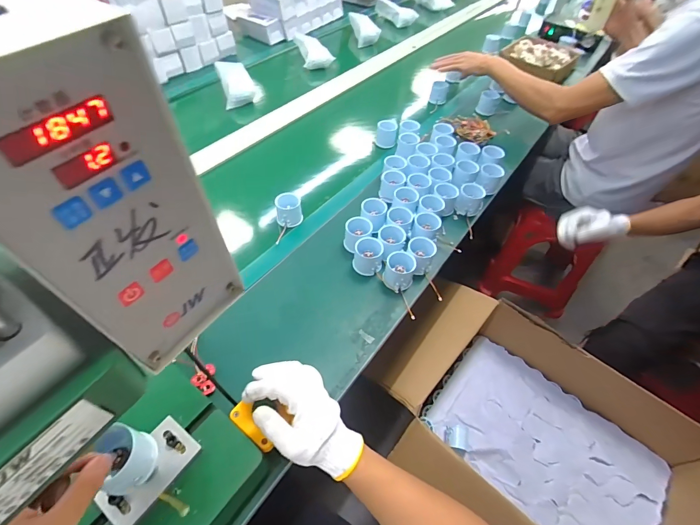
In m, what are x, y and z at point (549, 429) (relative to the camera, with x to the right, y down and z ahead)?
(0.547, 0.458, 0.958)

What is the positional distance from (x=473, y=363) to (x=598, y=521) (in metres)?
0.445

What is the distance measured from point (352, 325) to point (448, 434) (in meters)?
0.526

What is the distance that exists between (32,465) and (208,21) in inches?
57.09

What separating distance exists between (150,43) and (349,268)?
1.022 m

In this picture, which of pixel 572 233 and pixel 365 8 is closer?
pixel 572 233

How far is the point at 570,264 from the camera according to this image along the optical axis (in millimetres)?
1562

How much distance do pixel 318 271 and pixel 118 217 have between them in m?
0.500

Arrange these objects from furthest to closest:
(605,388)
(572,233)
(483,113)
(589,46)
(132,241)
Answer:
(589,46), (483,113), (605,388), (572,233), (132,241)

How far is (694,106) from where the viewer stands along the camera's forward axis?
0.795 metres

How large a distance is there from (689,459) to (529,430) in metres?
0.358

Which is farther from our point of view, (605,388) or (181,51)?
(181,51)

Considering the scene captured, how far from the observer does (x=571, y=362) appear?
0.944 meters

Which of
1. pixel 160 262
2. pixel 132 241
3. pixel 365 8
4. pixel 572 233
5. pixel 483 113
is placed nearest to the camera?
pixel 132 241

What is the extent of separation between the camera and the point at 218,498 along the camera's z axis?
0.387m

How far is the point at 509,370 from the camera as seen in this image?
1062 mm

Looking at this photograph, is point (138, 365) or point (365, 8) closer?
point (138, 365)

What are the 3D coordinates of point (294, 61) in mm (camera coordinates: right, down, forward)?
(-240, -871, 1515)

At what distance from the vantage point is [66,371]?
0.177m

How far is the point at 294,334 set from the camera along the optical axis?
58.7 cm

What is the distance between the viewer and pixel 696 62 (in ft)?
2.549

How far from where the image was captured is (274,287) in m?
0.624

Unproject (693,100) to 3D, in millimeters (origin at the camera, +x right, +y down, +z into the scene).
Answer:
(781, -369, 795)
